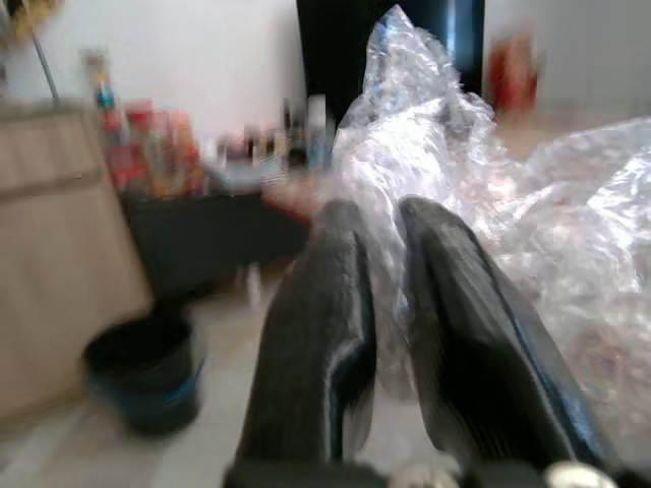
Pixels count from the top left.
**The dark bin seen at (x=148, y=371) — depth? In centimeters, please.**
91.3 centimeters

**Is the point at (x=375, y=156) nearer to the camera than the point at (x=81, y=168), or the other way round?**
the point at (x=375, y=156)

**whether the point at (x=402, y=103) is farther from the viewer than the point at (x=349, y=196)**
yes

